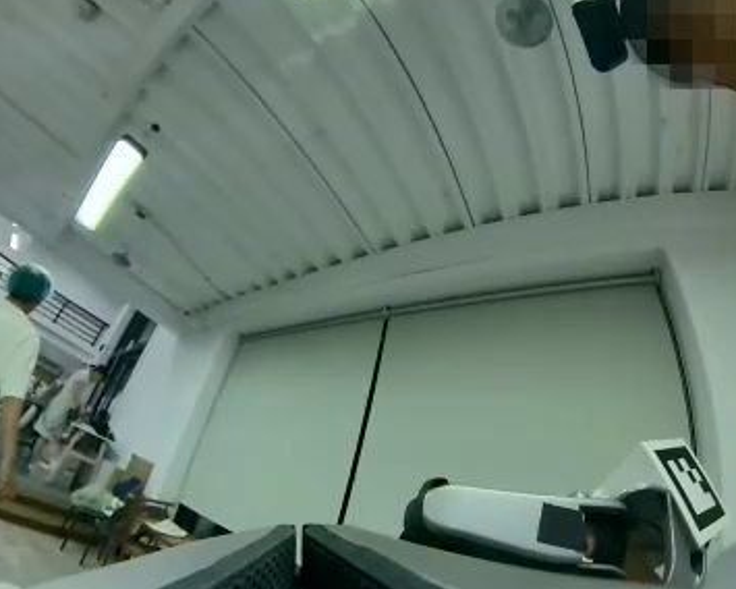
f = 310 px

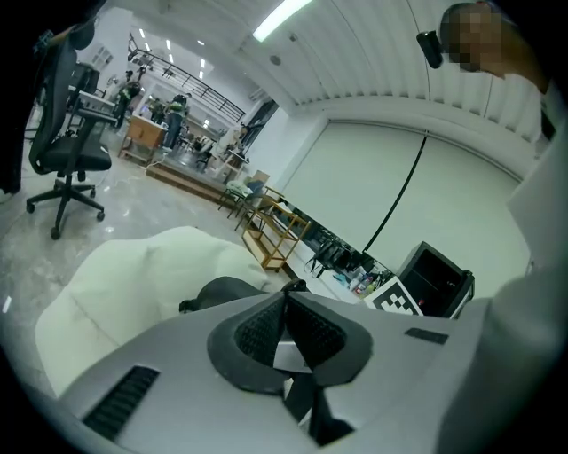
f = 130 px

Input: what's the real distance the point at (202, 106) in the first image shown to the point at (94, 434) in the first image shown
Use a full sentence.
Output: The point at (94, 434) in the first image shown lies at a distance from the point at (202, 106) in the first image shown of about 349 cm.
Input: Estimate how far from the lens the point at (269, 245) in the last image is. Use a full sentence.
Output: The point at (269, 245) in the last image is at a depth of 183 cm.
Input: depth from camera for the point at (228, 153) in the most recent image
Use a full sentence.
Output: The picture puts the point at (228, 153) in the most recent image at a depth of 283 cm.
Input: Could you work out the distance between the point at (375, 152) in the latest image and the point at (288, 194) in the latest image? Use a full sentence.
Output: As the crow flies, the point at (375, 152) in the latest image to the point at (288, 194) in the latest image is 150 cm.
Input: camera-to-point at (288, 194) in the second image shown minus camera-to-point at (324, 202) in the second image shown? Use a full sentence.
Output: The depth gap between the point at (324, 202) in the second image shown and the farther point at (288, 194) in the second image shown is 50 cm.
